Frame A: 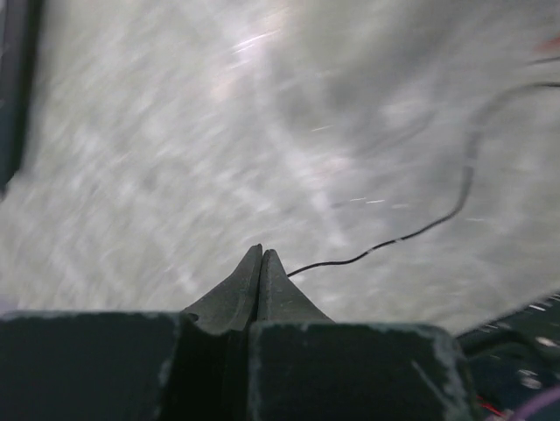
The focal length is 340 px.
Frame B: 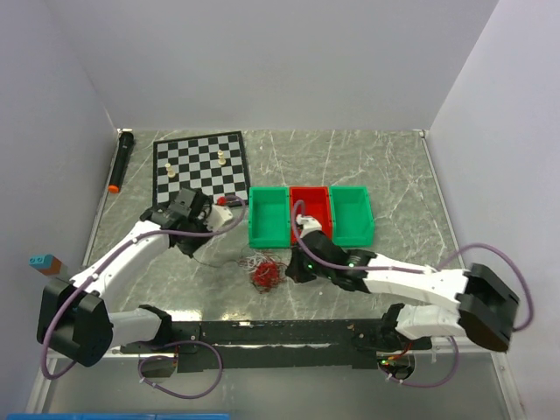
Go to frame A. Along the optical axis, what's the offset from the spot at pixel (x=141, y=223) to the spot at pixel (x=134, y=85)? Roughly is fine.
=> -57 millimeters
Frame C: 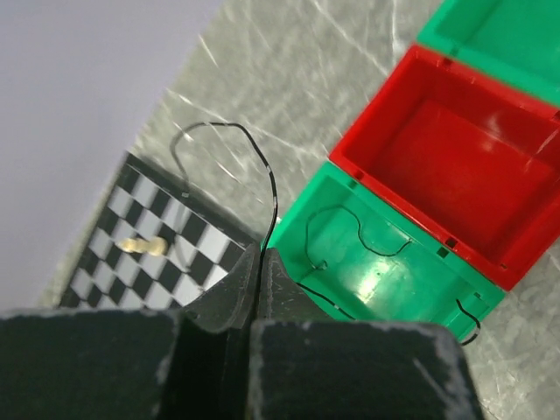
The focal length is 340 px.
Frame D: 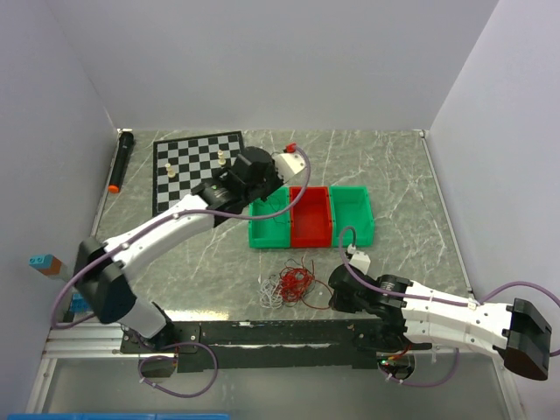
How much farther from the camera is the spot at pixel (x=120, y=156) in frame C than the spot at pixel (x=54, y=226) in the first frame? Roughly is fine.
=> 266 millimeters
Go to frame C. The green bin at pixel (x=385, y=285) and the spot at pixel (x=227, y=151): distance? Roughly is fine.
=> 257 millimeters
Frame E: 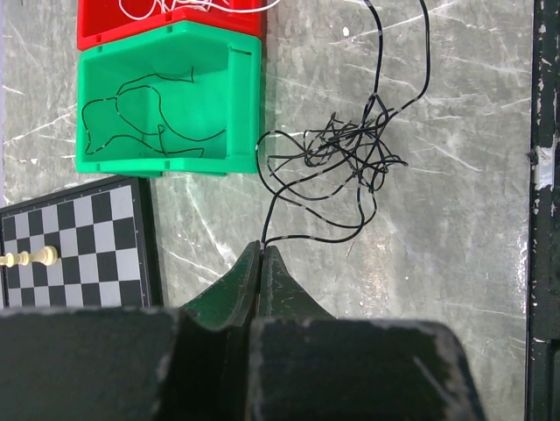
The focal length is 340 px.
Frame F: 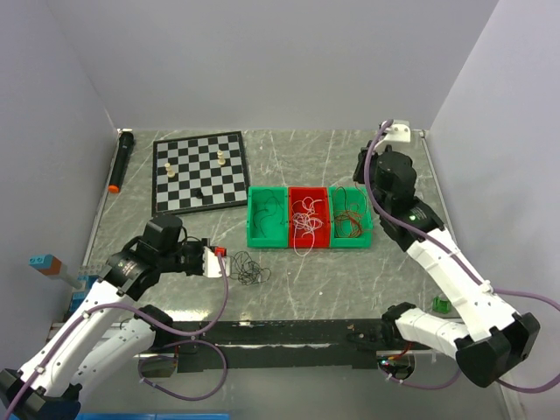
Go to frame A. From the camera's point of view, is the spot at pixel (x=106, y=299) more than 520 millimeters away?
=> No
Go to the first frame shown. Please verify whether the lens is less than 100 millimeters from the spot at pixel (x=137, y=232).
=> No
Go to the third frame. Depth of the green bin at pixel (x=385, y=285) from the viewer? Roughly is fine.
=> 344 millimeters
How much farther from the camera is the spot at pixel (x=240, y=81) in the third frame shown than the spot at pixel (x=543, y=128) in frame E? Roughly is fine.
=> 225 millimeters
